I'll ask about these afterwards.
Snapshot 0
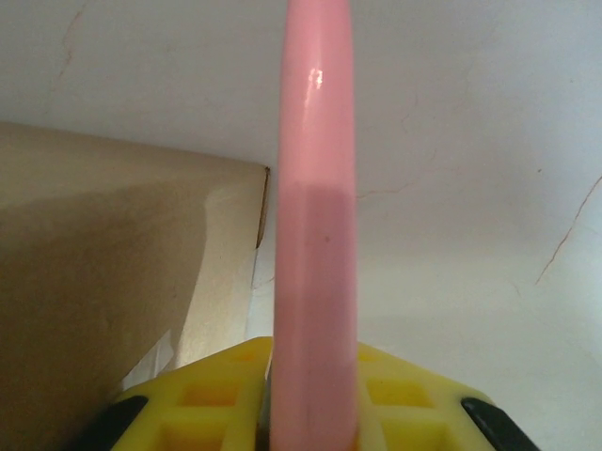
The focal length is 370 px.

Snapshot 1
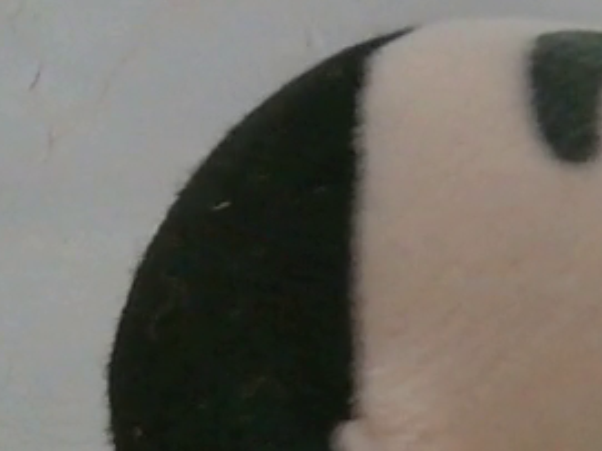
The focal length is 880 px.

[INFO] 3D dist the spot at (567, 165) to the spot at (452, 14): 9 centimetres
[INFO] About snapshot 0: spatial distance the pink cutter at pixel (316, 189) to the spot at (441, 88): 15 centimetres
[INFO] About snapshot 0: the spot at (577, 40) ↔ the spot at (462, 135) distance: 6 centimetres
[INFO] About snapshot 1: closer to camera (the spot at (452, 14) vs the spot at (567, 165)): the spot at (567, 165)
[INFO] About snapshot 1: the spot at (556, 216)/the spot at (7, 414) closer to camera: the spot at (556, 216)
